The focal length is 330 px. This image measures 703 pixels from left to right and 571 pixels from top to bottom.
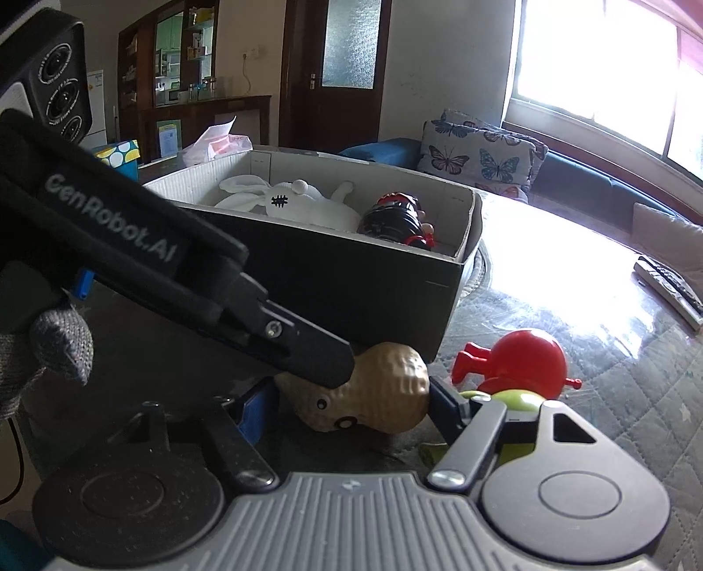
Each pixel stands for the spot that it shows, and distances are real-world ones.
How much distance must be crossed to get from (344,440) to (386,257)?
0.097 meters

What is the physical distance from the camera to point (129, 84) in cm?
277.8

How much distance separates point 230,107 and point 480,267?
2.347 m

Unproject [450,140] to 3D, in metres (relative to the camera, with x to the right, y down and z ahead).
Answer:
(0.501, -0.841, 1.456)

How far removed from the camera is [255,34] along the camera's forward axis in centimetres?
185.0

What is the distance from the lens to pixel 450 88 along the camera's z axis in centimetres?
157.6

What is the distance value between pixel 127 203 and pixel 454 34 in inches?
85.18

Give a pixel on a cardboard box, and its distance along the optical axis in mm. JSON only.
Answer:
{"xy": [351, 286], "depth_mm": 187}

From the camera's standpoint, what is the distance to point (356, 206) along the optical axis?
35.3cm

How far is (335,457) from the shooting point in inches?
5.80

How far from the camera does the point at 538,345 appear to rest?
15.3 cm

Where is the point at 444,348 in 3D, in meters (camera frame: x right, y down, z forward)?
(0.063, 0.029, 0.214)

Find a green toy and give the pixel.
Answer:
[519,400]

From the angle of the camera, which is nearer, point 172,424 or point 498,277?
point 172,424

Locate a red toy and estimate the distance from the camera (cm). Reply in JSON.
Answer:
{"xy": [522, 359], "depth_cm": 15.3}

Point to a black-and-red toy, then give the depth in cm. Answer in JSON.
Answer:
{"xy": [395, 219], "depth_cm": 24.9}

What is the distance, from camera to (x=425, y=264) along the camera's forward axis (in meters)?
0.164

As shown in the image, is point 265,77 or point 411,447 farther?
point 265,77

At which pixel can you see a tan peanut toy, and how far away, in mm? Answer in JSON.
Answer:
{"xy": [377, 395], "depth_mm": 125}

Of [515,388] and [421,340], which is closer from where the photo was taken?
[515,388]

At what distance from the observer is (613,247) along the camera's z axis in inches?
17.50

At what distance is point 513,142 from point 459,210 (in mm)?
1409

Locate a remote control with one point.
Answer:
(668,286)
